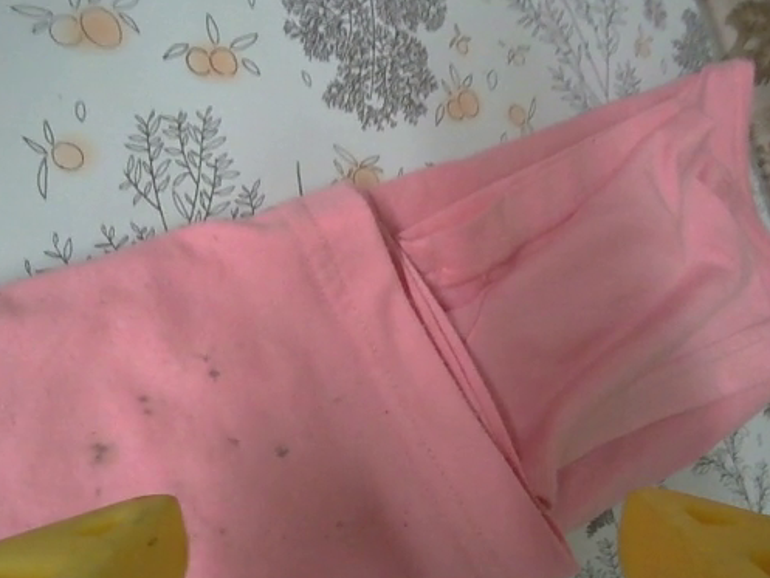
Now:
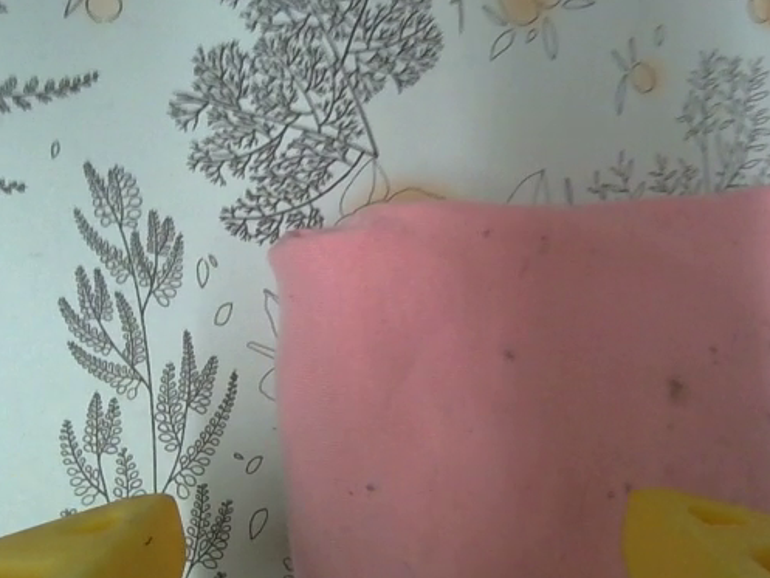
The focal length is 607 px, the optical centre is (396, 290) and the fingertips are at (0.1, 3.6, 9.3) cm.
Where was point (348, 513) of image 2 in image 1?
out of view
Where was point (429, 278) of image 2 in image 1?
out of view
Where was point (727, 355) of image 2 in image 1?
[160, 400]
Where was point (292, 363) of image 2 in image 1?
out of view
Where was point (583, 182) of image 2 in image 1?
[11, 274]
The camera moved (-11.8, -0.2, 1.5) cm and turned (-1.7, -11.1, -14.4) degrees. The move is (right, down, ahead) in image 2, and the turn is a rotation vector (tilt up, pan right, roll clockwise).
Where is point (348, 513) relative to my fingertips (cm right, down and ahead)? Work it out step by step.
Match in image 1: out of view, so can't triangulate
Depth ≈ 12.7 cm
Right of the camera = (x − centre x) × depth ÷ focal length = (348 − 396) × 12.7 ÷ 607 = -1.0 cm
Down from the camera = (y − centre y) × depth ÷ focal length = (513 − 290) × 12.7 ÷ 607 = 4.7 cm
Offset = (right, down, depth) − fingertips = (-1.0, 4.7, 12.7) − (0.1, 3.6, 9.3) = (-1.1, 1.1, 3.4) cm
If I closed now, would that point be between the fingertips? no
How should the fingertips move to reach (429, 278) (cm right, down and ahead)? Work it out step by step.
Match in image 1: out of view, so can't triangulate
Depth ≈ 13.0 cm
Right of the camera = (x − centre x) × depth ÷ focal length = (429 − 396) × 13.0 ÷ 607 = 0.7 cm
Down from the camera = (y − centre y) × depth ÷ focal length = (278 − 290) × 13.0 ÷ 607 = -0.3 cm
Offset = (right, down, depth) − fingertips = (0.7, -0.3, 13.0) − (0.1, 3.6, 9.3) = (0.6, -3.9, 3.7) cm
If I closed now, would that point be between the fingertips? no
